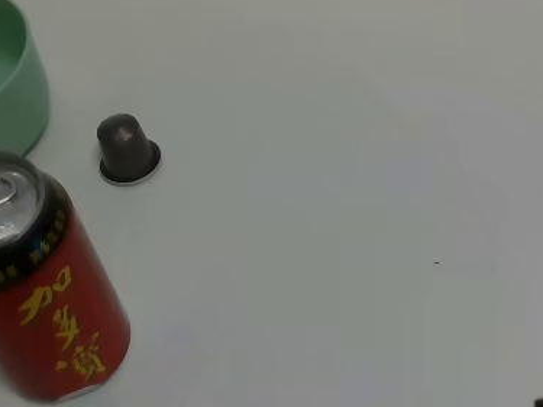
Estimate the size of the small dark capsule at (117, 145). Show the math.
Actual span ≈ 3.7 cm
Edge pixels: (101, 124), (143, 177)
Span in the image = √((143 - 101)² + (177 - 124)²) = 68 px
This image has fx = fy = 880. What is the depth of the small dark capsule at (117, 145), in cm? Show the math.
Depth = focal length · actual span / span in the image = 880 · 3.7 / 68 = 47.9 cm
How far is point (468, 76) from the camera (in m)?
0.52
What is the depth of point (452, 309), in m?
0.42
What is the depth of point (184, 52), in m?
0.56
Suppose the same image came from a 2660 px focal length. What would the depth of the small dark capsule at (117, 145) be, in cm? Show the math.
Depth = focal length · actual span / span in the image = 2660 · 3.7 / 68 = 144.7 cm
